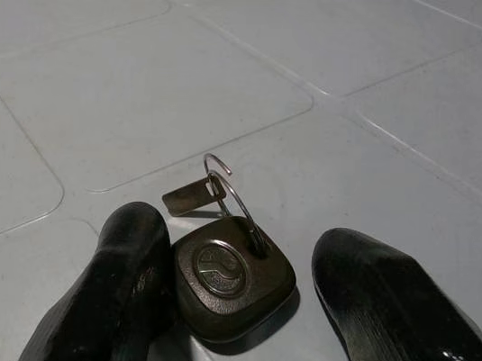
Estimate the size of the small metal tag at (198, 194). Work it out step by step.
True size ≈ 2.0 cm
Endpoints: (166, 207), (221, 185)
Size in the image = √((221 − 166)² + (207 − 185)²) = 59 px
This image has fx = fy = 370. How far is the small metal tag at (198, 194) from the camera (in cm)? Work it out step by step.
Depth = focal length × true size / size in the image = 370 × 2.0 / 59 = 12.5 cm
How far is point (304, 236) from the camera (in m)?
0.117
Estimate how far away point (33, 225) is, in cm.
12.2
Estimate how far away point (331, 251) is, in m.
0.101
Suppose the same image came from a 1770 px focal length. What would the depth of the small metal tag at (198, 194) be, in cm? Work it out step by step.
Depth = focal length × true size / size in the image = 1770 × 2.0 / 59 = 60.0 cm
